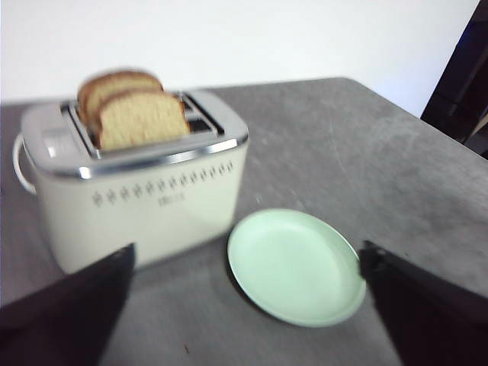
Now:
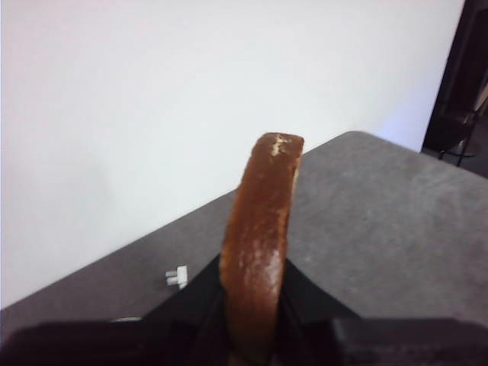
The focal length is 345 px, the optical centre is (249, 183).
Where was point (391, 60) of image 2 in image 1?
[398, 20]
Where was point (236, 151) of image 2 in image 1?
[230, 46]
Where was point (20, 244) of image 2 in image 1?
[24, 45]
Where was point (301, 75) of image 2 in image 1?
out of view
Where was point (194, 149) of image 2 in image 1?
[191, 25]
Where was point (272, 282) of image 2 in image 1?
moved
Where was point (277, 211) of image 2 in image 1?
moved
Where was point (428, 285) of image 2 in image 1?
[356, 179]
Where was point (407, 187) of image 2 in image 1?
[373, 122]
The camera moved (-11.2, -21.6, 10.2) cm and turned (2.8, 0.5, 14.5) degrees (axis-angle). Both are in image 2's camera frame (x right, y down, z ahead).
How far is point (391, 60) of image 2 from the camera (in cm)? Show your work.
Match in image 1: (398, 20)
Lens distortion: small
Corrected for the turn = (398, 20) rotated by (-2.8, -0.5, -14.5) degrees = (349, 10)
Disparity in y = 10 - 60 = -50 px
Pixels from centre = 10 - 183 = -173 px
Depth = (focal length * move down - pixels from centre * move ahead) / disparity = (345 * (-21.6) - (-173) * 10.2) / (-50) = (-7452 - (-1764.6)) / (-50) = -5687.4 / (-50) = 113.7 cm
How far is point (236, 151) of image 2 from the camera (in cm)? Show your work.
Match in image 1: (230, 46)
Lens distortion: small
Corrected for the turn = (230, 46) rotated by (-2.8, -0.5, -14.5) degrees = (196, 74)
Disparity in y = 74 - 151 = -77 px
Pixels from centre = 74 - 183 = -109 px
Depth = (focal length * move down - pixels from centre * move ahead) / disparity = (345 * (-21.6) - (-109) * 10.2) / (-77) = (-7452 - (-1111.8)) / (-77) = -6340.2 / (-77) = 82.3 cm
